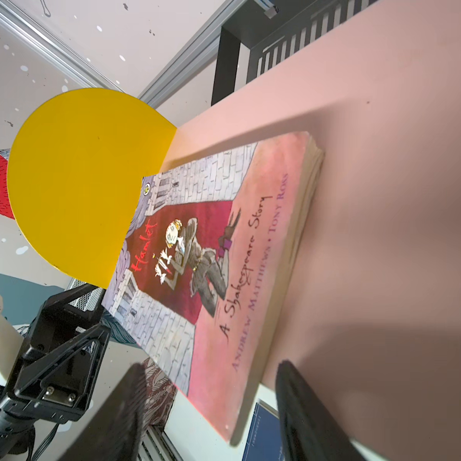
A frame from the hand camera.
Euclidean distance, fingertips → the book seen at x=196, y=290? 6 cm
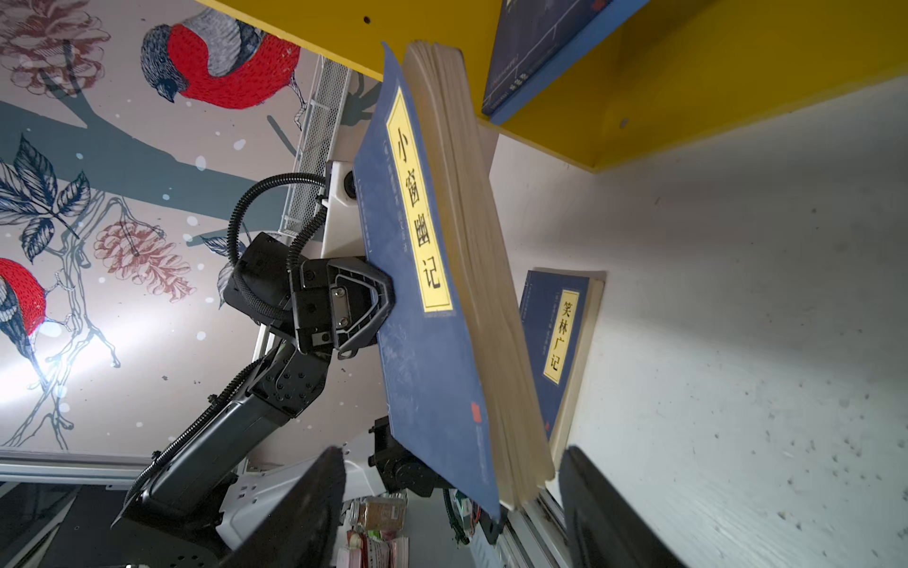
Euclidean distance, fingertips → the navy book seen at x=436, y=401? 7 cm
